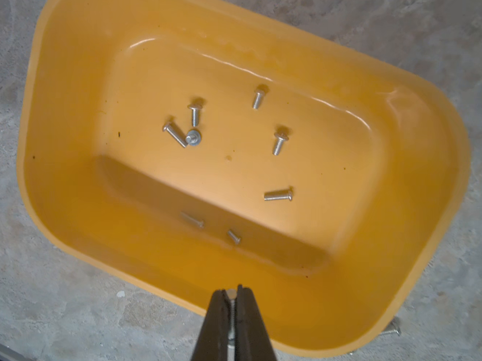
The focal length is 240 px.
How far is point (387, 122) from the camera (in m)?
0.170
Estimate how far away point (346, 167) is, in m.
0.191
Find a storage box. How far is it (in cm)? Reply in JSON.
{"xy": [61, 193], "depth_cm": 18.9}
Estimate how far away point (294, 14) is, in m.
0.181
